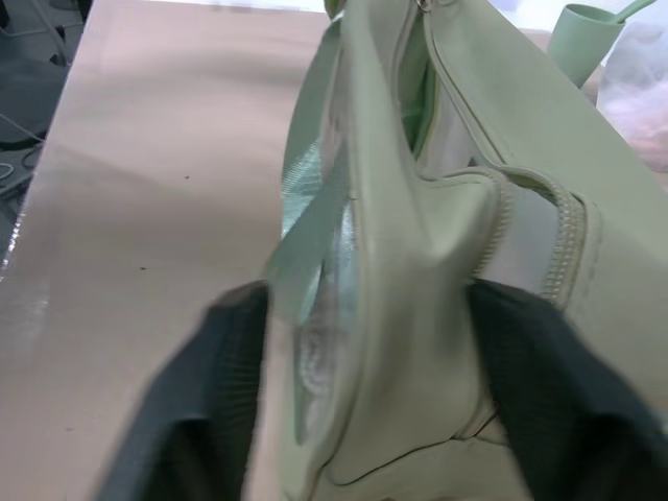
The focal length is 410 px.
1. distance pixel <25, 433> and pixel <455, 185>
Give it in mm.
approx. 200 mm
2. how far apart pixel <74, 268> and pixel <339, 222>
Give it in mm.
approx. 199 mm
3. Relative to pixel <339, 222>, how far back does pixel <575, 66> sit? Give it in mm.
approx. 382 mm
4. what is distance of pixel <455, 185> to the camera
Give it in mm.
approx. 96 mm
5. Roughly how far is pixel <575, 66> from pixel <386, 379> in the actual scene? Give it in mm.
approx. 552 mm
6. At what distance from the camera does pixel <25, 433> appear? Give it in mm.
approx. 175 mm
